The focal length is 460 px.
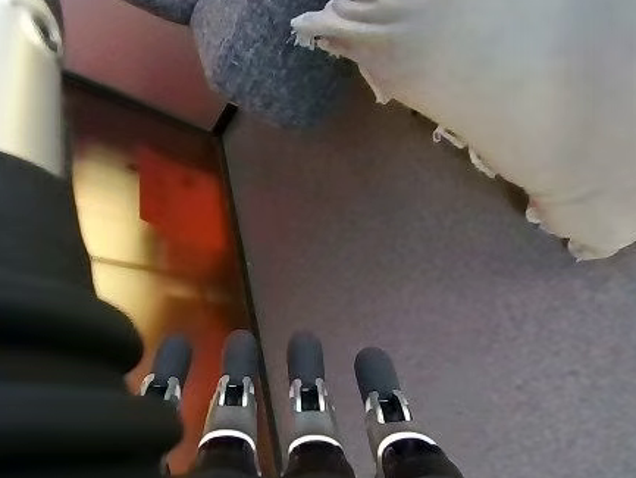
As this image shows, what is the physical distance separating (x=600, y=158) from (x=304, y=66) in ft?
1.02

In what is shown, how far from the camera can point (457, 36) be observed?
1.420 ft

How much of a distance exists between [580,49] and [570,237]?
232 mm

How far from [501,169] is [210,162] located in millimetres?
905

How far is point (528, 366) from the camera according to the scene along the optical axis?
58.3 cm

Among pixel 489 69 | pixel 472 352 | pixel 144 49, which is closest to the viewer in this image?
pixel 489 69

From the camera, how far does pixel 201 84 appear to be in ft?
4.48

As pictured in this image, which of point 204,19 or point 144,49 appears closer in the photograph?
point 204,19

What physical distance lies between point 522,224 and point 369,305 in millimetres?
259

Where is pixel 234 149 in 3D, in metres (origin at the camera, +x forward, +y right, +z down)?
(1.282, -0.244, -0.255)

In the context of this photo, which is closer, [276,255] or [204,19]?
[204,19]

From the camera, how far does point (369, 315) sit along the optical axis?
77.1cm

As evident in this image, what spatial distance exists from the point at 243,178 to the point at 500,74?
2.719ft

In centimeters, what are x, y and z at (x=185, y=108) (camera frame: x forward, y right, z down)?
(139.7, -41.9, -40.9)

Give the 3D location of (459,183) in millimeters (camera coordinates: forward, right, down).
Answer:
(713, 200, -81)

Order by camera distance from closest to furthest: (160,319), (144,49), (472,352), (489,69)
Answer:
(489,69)
(472,352)
(160,319)
(144,49)

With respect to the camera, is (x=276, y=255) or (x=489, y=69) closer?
(x=489, y=69)

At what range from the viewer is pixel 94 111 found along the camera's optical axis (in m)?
1.12

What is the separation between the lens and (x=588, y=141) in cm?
49.1

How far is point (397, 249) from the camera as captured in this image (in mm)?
764

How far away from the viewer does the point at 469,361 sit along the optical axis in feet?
2.08

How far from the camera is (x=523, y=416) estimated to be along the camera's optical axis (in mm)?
571

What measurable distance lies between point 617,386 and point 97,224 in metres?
0.89
